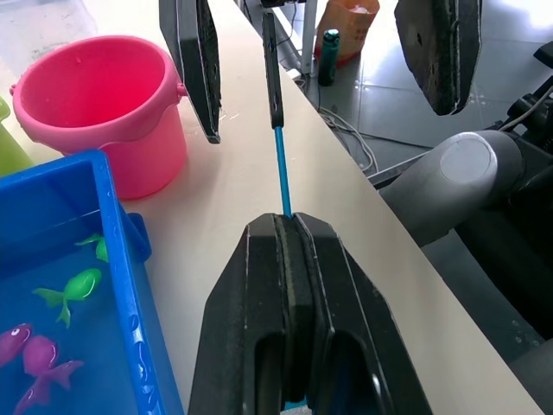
The distance between the camera and pixel (303, 157) comes out to 0.331 m.
The distance between the camera and pixel (206, 58) comes out to 0.102 m.
The distance between the camera and pixel (436, 331) comes out to 0.238 m.
The distance between the camera and pixel (437, 88) comes out to 0.096 m.
The distance between the camera and pixel (354, 226) comes out to 0.287 m.
The distance between the camera and pixel (494, 164) comes out to 0.395 m.
A string stretched from pixel (206, 58) to pixel (437, 88) would measure 0.068 m.
